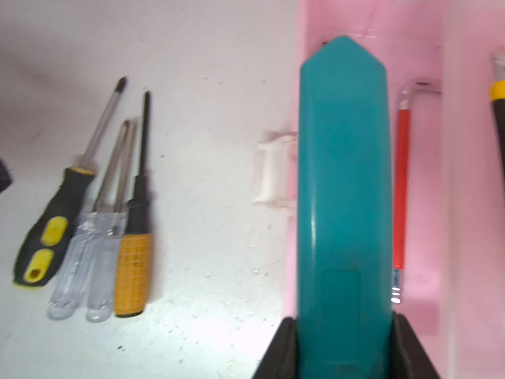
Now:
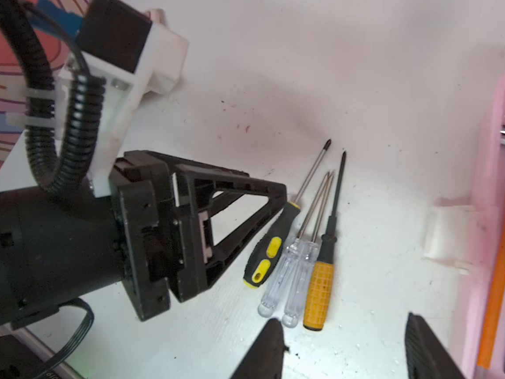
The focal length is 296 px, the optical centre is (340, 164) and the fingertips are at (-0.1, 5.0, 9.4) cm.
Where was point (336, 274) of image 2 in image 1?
[157, 243]
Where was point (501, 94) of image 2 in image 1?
out of view
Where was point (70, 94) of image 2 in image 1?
out of view
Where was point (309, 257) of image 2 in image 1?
[114, 232]
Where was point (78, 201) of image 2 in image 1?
out of view
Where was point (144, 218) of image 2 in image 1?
out of view
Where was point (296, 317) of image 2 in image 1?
[106, 307]
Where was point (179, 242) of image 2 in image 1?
out of view
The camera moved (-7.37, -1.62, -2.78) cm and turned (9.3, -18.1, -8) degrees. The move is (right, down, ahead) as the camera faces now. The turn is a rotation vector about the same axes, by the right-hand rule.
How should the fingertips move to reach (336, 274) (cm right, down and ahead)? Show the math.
In image 1: (157, 243)
Lens distortion: small
With the camera's turn undone = (157, 243) rotated by (-9.3, 18.1, 8) degrees = (252, 264)
Parallax in x = 252 - 336 = -84 px
Pixels from centre = 252 - 340 = -88 px
Depth = (focal length * move right - pixels from centre * move ahead) / parallax = (296 * (-7.37) - (-88) * (-2.78)) / (-84) = (-2181.52 - 244.64) / (-84) = -2426.16 / (-84) = 28.9 cm
Right of the camera ~ -0.3 cm
Down from the camera ~ 10.0 cm
Offset = (right, down, depth) - fingertips = (-0.3, 10.0, 28.9) - (-0.1, 5.0, 9.4) = (-0.2, 5.0, 19.5) cm
Between the fingers? no
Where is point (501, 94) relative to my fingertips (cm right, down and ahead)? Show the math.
In image 1: out of view, so can't triangulate
Depth ~ 23.2 cm
Right of the camera ~ 12.7 cm
Down from the camera ~ -5.1 cm
Offset = (right, down, depth) - fingertips = (12.7, -5.1, 23.2) - (-0.1, 5.0, 9.4) = (12.8, -10.1, 13.8) cm
Between the fingers? no
